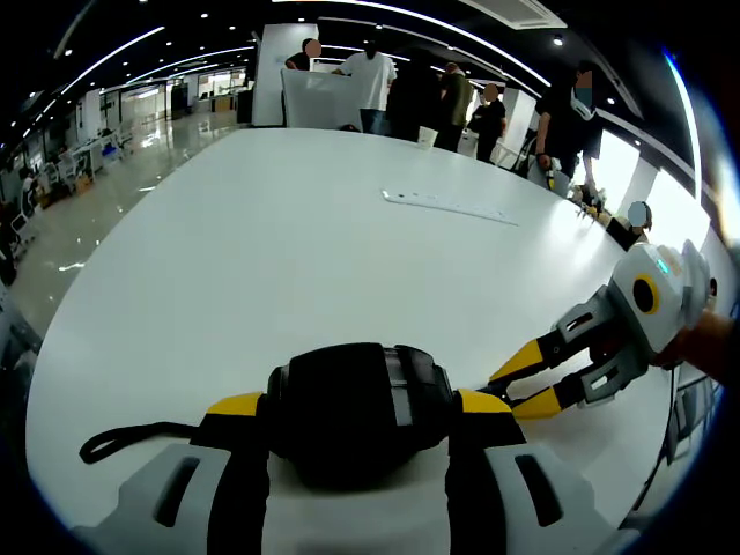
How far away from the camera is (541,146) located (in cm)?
93.1

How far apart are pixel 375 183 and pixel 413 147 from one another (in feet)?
1.713

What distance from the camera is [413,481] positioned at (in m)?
0.120

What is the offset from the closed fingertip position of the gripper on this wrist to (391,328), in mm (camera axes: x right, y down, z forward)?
(20, -17, 95)

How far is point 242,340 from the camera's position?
17.7cm

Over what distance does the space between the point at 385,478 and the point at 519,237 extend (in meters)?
0.471

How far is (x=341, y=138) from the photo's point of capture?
0.743m

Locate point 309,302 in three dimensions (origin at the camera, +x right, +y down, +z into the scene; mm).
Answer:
(-51, 18, 218)

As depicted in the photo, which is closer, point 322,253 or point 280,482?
point 280,482

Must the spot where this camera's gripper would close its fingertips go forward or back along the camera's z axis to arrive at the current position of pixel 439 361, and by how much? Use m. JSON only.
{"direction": "forward", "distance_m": 0.077}

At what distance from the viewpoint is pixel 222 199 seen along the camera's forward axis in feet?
1.104

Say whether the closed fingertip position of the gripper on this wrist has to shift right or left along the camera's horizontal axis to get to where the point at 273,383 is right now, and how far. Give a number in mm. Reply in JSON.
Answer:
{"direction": "left", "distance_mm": 42}

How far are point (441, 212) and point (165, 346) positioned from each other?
1.434 feet

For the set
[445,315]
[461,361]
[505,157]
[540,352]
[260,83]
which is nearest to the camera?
[540,352]

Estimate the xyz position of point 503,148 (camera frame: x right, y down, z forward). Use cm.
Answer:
(288.6, -278.4, 392.5)

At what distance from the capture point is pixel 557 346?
14.1 cm

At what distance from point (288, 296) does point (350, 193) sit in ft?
0.808

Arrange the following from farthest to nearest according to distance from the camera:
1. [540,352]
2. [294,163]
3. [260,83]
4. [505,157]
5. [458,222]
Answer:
[505,157]
[260,83]
[294,163]
[458,222]
[540,352]

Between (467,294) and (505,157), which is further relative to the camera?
(505,157)

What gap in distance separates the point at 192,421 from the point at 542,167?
157.1 cm

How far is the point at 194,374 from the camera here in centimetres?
14.5

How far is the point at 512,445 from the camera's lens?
0.056 meters

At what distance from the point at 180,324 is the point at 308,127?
0.991 m

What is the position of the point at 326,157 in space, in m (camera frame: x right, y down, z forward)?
(-0.093, -0.303, 0.535)

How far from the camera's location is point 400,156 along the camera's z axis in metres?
0.664

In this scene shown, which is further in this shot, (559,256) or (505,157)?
(505,157)

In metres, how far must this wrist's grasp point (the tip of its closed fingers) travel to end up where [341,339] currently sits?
0.084
